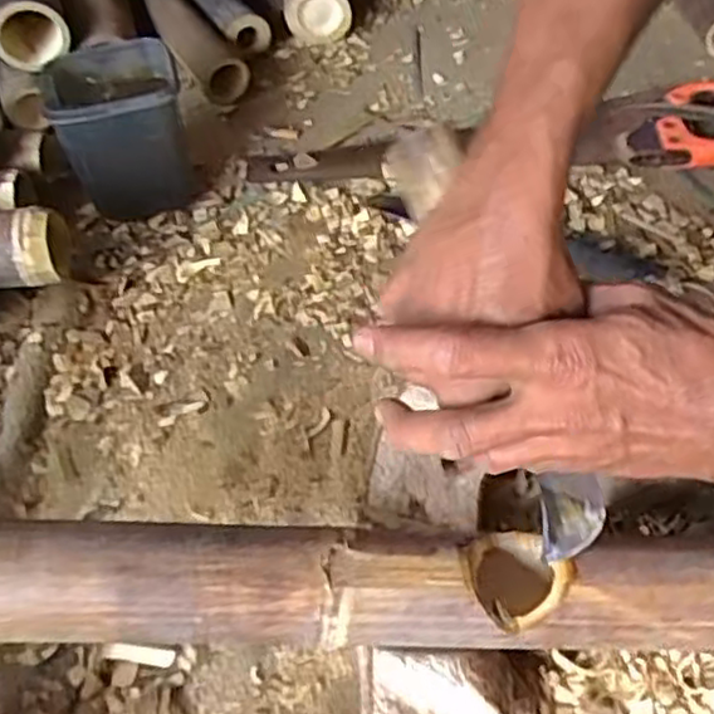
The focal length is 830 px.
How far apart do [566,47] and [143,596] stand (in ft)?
1.084

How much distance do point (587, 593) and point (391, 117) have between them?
558mm

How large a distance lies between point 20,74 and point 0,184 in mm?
182

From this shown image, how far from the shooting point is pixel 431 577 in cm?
44.3

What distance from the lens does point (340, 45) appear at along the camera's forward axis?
0.919 metres

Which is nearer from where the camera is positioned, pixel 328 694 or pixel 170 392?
pixel 328 694

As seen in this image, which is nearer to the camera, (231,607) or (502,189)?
(502,189)

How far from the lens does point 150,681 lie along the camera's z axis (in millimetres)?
514

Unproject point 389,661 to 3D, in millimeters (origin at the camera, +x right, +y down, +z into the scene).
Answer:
(18, 162, 464)

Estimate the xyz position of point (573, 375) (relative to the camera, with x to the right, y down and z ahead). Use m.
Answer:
(0.092, 0.007, 0.347)

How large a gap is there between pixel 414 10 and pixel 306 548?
73.0 cm

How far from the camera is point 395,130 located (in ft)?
2.720

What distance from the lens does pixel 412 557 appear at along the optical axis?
0.446m

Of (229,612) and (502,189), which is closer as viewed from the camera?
(502,189)

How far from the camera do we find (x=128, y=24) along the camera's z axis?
0.851m

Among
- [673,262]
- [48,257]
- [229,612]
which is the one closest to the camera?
[229,612]

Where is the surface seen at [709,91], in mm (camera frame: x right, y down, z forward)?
(354, -267, 791)

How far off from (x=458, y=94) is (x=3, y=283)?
489 mm

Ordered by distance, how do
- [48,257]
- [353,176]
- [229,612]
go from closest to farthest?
[229,612], [48,257], [353,176]

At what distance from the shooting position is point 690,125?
0.763m

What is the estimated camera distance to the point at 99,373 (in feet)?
2.142

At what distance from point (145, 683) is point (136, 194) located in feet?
1.354

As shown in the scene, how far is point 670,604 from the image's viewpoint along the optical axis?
17.38 inches
